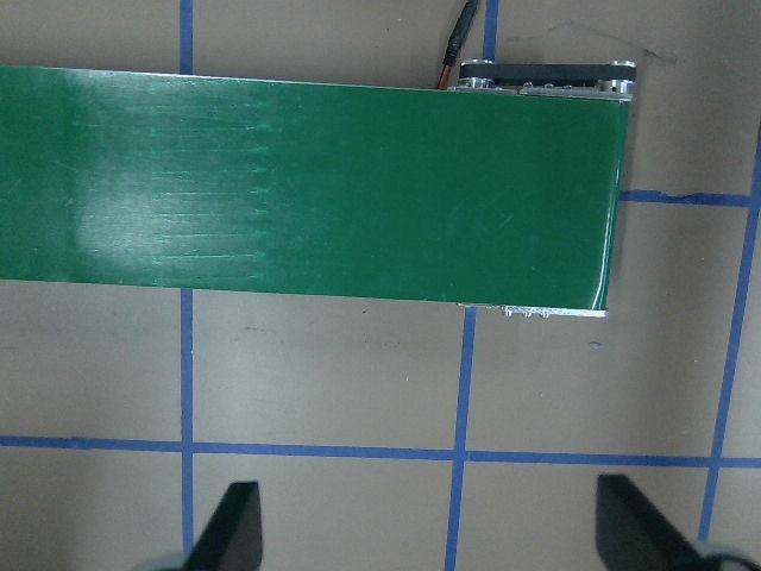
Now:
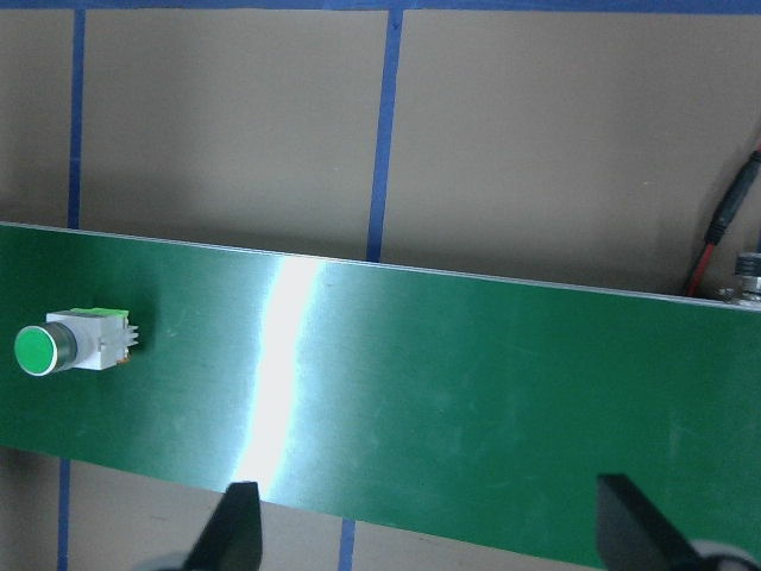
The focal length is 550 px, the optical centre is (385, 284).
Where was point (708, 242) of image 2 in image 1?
[446, 63]
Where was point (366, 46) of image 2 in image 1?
out of view
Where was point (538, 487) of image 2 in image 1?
[322, 243]
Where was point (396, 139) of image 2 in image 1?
out of view
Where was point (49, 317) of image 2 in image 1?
out of view
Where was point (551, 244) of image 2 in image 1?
[332, 72]
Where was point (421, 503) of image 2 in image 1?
[235, 268]
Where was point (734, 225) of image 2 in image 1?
[464, 50]
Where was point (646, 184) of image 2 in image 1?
[399, 20]
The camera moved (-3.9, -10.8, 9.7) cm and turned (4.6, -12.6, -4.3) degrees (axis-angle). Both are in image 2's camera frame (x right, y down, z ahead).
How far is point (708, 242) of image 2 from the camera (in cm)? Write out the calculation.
Same point in image 1: (446, 63)
Lens distortion: small
Corrected for the turn = (446, 63) rotated by (-4.6, 12.6, 4.3) degrees = (585, 113)
Shift in y = 113 − 242 = -129 px
Pixels from centre = 113 − 284 = -171 px
Depth = (focal length × move down − pixels from centre × move ahead) / shift = (550 × (-10.8) − (-171) × 9.7) / (-129) = (-5940 − (-1658.7)) / (-129) = -4281.3 / (-129) = 33.2 cm
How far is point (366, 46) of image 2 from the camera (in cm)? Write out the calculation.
Same point in image 1: out of view, so can't triangulate
Estimated depth ≈ 36.7 cm
